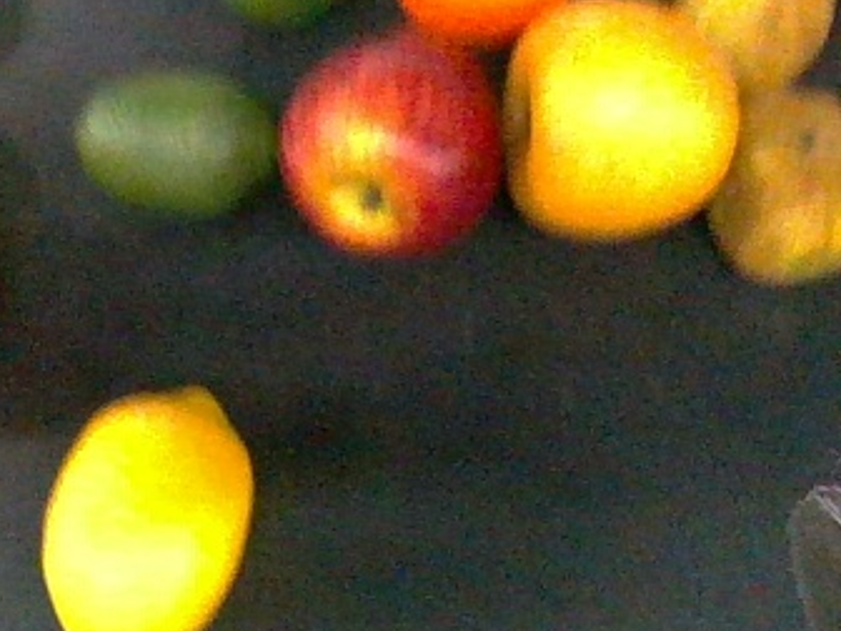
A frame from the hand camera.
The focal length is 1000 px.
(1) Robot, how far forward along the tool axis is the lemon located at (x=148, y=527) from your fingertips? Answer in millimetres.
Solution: 151 mm from the fingertips.
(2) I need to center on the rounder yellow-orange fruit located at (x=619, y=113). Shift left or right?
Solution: That's right.
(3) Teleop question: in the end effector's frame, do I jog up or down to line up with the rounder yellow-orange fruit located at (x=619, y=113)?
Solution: It's down.
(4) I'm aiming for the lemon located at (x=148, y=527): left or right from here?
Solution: From what I can see, left.
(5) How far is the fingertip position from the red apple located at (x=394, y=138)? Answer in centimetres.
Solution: 25.9 cm.
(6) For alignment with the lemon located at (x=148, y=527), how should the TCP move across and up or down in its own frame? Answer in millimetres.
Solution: You'd move 53 mm left and 141 mm down.
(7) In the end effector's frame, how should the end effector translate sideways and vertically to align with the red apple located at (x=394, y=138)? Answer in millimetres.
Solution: Move 25 mm right and 55 mm down.
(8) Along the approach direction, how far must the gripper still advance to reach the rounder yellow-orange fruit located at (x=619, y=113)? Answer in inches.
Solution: 9.8 in along the approach axis.
